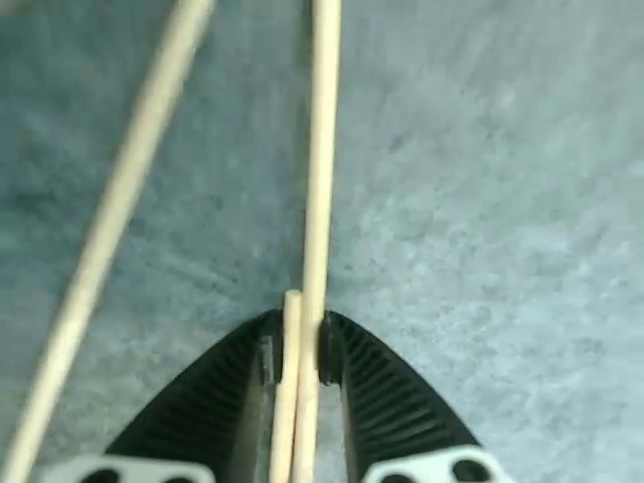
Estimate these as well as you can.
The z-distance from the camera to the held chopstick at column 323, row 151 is 13.0 cm.
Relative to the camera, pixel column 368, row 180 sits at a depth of 13.8 cm.
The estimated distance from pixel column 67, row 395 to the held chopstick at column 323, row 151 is 10.9 cm.
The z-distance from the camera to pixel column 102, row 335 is 13.9 cm.
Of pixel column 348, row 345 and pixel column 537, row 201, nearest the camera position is pixel column 348, row 345.
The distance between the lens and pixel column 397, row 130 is 13.6 cm.
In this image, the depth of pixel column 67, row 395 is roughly 14.0 cm.
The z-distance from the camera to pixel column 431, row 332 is 14.7 cm.
